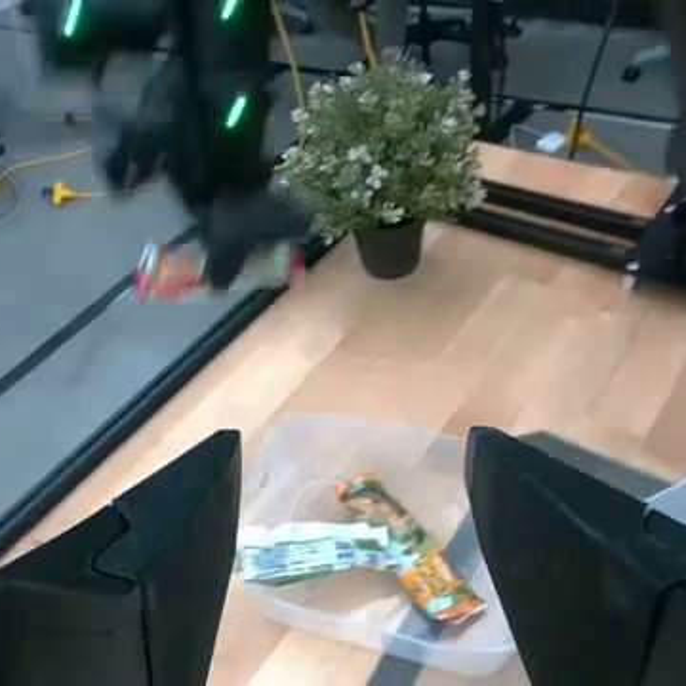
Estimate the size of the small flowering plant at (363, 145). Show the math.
Actual size ≈ 18.3 cm
Edge pixels: (286, 162), (474, 121)
Apparent size = sqrt((474 - 286)^2 + (162 - 121)^2) = 192 px
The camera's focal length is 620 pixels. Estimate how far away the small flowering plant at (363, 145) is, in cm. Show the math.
Distance = focal length * actual size / apparent size = 620 * 18.3 / 192 = 59.1 cm
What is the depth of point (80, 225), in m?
2.623
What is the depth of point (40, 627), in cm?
4.1
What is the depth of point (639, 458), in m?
0.491
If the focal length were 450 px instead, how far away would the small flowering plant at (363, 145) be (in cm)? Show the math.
Distance = focal length * actual size / apparent size = 450 * 18.3 / 192 = 42.9 cm
